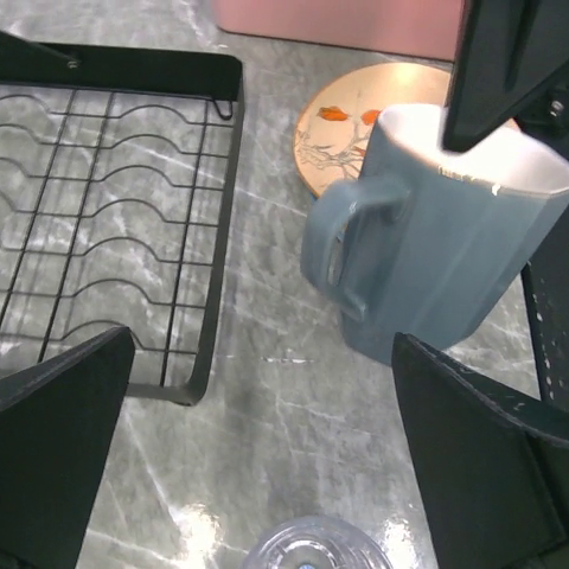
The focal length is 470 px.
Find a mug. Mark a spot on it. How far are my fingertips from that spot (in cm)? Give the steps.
Where the fingertips would meet: at (260, 342), depth ≈ 14.9 cm
Mug: at (442, 225), depth ≈ 16.7 cm
Ahead = object depth - fingertip depth = 16.7 - 14.9 = 1.8 cm
Right of the fingertips ≈ 6.5 cm
Down from the fingertips ≈ -4.0 cm
Straight-line distance = √(ahead² + right² + down²) = √(1.8² + 6.5² + (-4.0)²) = 7.8 cm
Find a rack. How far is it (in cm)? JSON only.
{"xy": [69, 180], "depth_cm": 41.9}
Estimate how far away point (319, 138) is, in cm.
41.1
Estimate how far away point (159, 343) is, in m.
0.361
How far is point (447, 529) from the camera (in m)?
0.100
